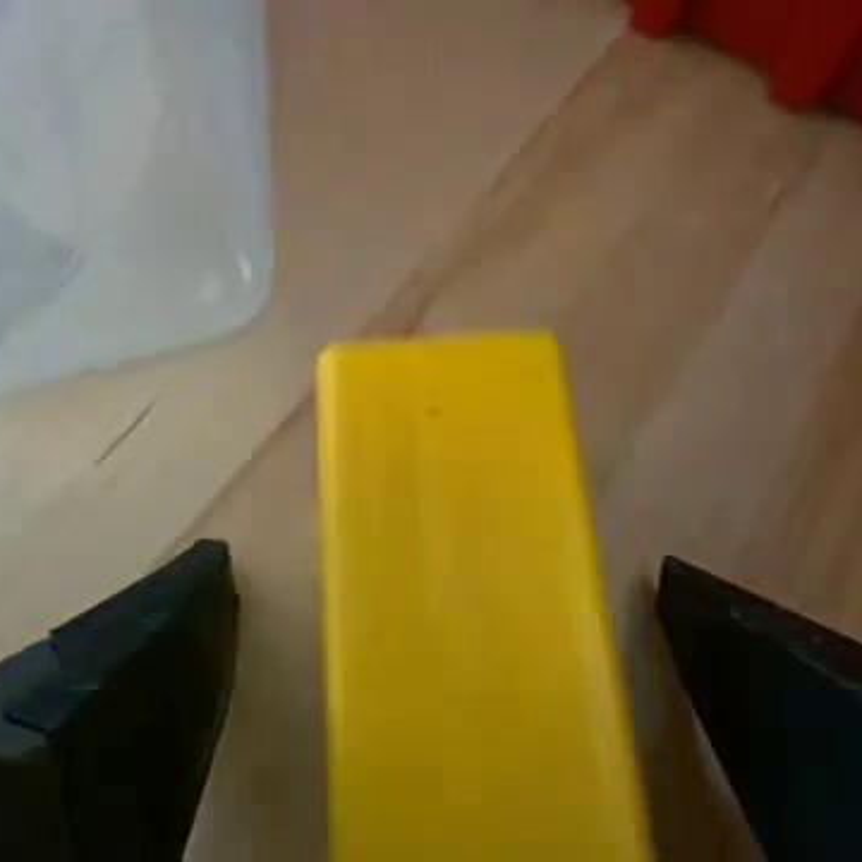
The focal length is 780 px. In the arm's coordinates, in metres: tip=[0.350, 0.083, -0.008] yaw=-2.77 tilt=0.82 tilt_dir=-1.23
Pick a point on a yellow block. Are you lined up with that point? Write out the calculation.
Yellow block: pixel (475, 597)
Where the gripper would land if lowered straight down: (445, 573)
Error right in the image ≈ 0.000 m
Error up in the image ≈ -0.012 m
Image right, in the arm's axes = (cos(yaw), sin(yaw)) = (cos(-2.77), sin(-2.77)) = (-0.932, -0.363)
Image up, in the arm's axes = (-sin(yaw), cos(yaw)) = (0.363, -0.932)
Move = error right · image right + error up · image up = 0.000 · (-0.932, -0.363) + (-0.012) · (0.363, -0.932) = (-0.004, 0.011) m
Target = tip + move = (0.350, 0.083) + (-0.004, 0.011) = (0.346, 0.094) m
Distance to move = √((-0.004)² + 0.011²) = 0.012 m
Lined up (within 0.02 m)? 0.012 < 0.02, so yes
